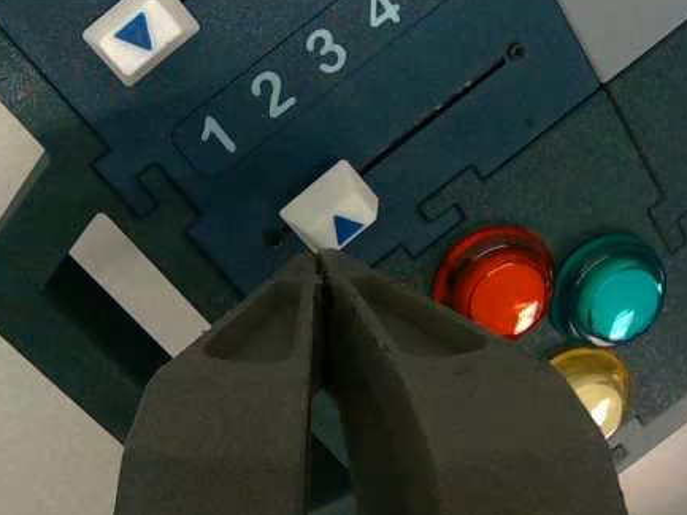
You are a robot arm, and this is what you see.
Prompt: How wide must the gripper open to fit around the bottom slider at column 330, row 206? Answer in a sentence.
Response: The bottom slider at column 330, row 206 is approximately 0.7 inches in width.

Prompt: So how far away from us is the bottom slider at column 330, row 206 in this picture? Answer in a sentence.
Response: Relative to the camera, the bottom slider at column 330, row 206 sits at a depth of 5.9 inches.

